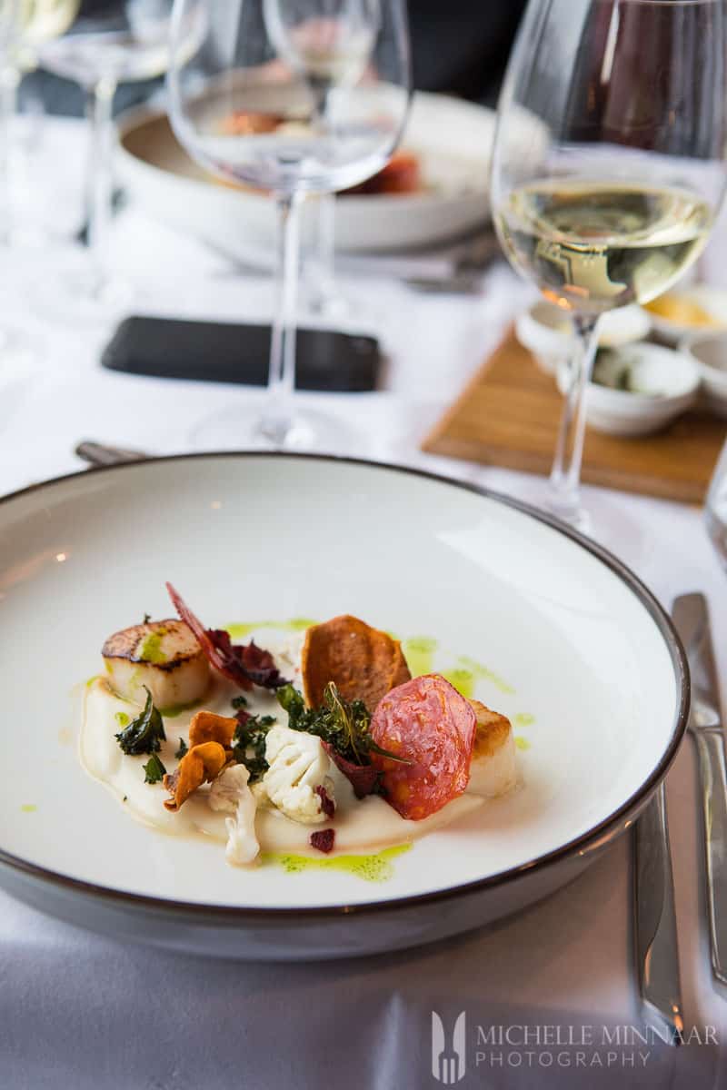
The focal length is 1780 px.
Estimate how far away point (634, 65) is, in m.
0.674
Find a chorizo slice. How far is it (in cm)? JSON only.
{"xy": [424, 745], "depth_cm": 54.7}
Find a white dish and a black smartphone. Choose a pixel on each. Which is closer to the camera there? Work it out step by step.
White dish: at (358, 217), depth ≈ 103.5 cm
Black smartphone: at (241, 354), depth ≈ 90.6 cm
Compare the depths: 90.6 < 103.5
Closer to the camera: black smartphone
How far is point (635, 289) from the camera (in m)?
0.707
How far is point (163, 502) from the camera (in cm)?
71.5
